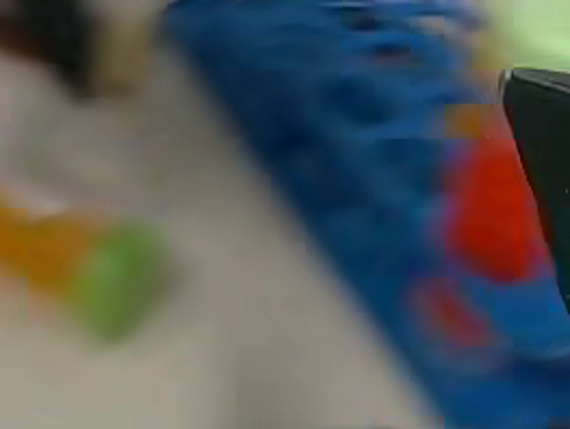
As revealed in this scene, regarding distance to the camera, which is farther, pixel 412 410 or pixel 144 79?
pixel 144 79

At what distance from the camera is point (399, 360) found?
25.1cm

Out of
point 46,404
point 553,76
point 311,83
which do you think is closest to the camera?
point 553,76

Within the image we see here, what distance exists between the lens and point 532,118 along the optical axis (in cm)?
10.2

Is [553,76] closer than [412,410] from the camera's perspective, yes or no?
Yes

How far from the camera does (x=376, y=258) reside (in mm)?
256

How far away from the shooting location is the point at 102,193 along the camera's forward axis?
11.07 inches

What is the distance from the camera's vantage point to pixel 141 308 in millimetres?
248

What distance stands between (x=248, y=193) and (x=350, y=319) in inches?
2.37

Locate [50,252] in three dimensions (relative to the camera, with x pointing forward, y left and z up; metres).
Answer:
(0.228, 0.063, -0.010)

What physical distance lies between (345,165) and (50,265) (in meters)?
0.092

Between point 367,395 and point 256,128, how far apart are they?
3.91 inches

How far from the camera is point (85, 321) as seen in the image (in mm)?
237

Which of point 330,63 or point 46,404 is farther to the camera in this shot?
point 330,63

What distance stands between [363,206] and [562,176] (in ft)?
0.531

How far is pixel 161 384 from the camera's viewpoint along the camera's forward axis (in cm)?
23.1

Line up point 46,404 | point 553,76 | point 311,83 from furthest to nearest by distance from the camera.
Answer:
1. point 311,83
2. point 46,404
3. point 553,76

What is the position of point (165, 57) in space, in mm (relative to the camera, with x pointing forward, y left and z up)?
(350, 49, 65)

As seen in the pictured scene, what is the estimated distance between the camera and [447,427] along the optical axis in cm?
23.9

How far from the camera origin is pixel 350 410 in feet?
0.792

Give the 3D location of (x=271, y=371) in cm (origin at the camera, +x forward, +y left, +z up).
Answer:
(24.4, 0.4, -4.3)

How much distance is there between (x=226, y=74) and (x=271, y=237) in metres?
0.064

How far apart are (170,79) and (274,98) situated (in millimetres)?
68
